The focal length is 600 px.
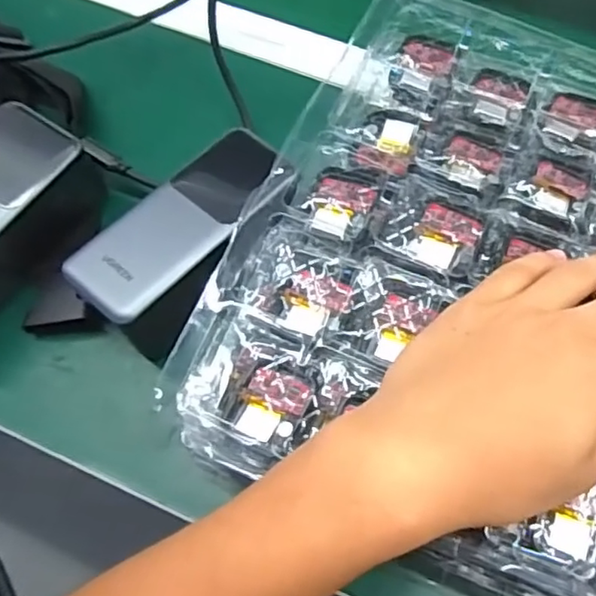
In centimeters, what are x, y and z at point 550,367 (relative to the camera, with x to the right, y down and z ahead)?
(9.6, 2.7, 21.3)

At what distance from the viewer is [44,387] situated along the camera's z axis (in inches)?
14.39

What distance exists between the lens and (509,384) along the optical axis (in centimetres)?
21.3

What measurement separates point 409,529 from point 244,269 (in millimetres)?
151

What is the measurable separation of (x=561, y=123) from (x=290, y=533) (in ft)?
0.90

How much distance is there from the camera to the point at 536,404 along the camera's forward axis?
8.13 inches

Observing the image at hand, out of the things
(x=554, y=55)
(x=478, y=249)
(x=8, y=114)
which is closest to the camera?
(x=478, y=249)

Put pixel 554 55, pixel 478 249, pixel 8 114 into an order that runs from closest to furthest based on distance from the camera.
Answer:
1. pixel 478 249
2. pixel 554 55
3. pixel 8 114

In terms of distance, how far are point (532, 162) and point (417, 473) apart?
7.76 inches

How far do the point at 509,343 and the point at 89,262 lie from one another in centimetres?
21.9

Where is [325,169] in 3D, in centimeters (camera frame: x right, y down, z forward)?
(1.9, -6.7, 32.9)

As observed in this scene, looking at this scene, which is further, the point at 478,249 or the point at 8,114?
the point at 8,114

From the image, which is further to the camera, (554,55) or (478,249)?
(554,55)

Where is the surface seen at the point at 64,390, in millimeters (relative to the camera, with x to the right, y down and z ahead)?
(-126, 55, 364)

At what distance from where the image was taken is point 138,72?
0.47 m

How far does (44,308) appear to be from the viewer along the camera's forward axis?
376mm

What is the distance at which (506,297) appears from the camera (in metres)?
0.25

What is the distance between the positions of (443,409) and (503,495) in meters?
0.04

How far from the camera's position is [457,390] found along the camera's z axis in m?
0.22

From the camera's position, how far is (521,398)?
208 mm

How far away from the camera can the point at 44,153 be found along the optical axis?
40.5cm

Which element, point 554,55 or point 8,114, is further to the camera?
point 8,114

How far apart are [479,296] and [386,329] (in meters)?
0.05
